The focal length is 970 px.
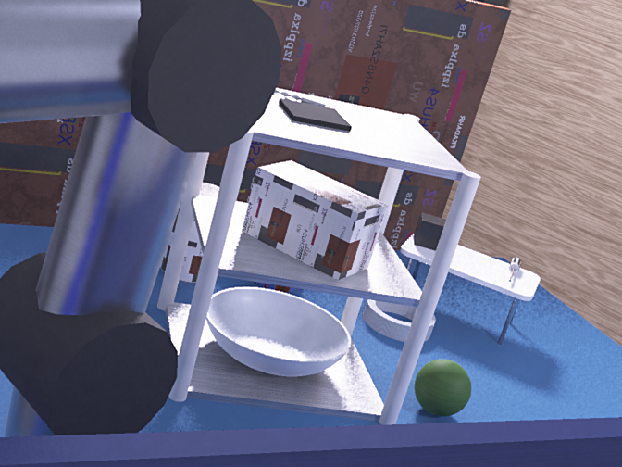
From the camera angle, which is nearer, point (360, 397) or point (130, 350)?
point (130, 350)

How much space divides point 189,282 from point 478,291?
0.51 metres

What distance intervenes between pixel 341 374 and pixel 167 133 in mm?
619

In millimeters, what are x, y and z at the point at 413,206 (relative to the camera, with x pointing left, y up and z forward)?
(-199, 53, 1897)

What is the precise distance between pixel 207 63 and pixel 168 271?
2.051ft

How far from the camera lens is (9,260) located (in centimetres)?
122.1

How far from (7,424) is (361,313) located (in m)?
0.72

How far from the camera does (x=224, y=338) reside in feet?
3.52

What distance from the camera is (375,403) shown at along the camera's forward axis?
1117mm

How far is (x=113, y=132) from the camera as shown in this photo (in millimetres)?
618

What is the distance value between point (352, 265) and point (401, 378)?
0.455 ft

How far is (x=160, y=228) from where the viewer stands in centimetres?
65.0

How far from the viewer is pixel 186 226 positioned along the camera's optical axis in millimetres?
1170

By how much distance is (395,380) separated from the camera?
107.6 cm

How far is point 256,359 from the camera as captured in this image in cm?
106.3

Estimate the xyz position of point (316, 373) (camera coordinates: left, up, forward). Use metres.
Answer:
(-0.006, -0.166, 1.144)

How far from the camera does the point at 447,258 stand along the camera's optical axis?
1021mm

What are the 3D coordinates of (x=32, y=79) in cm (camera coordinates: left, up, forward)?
(15.7, 8.7, 54.1)

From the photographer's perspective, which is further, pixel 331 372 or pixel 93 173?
pixel 331 372

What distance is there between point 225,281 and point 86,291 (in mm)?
695
